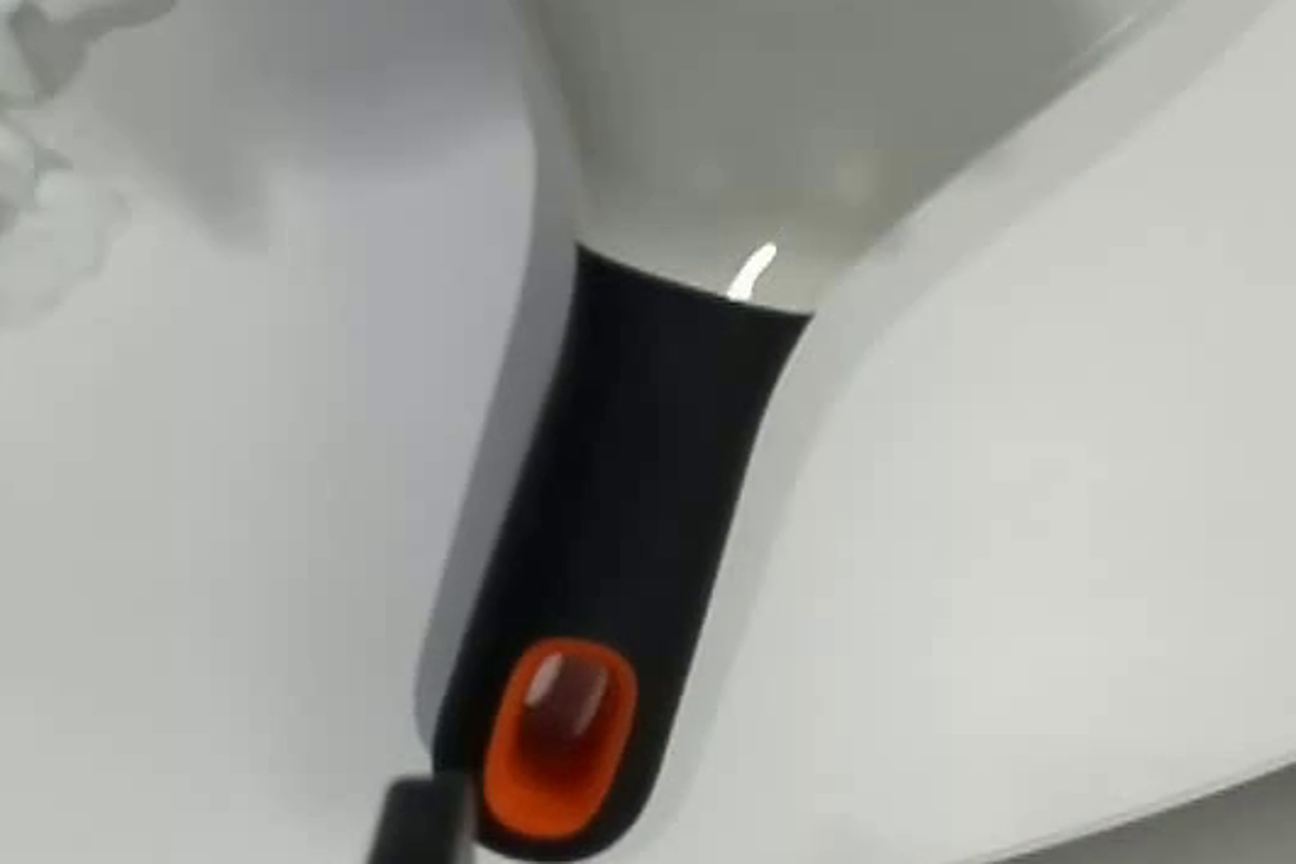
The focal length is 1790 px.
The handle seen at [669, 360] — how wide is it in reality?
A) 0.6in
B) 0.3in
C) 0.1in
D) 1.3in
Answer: D
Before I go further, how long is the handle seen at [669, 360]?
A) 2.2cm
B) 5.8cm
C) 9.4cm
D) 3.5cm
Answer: C
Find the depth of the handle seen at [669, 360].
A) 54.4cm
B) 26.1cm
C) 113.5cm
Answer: B
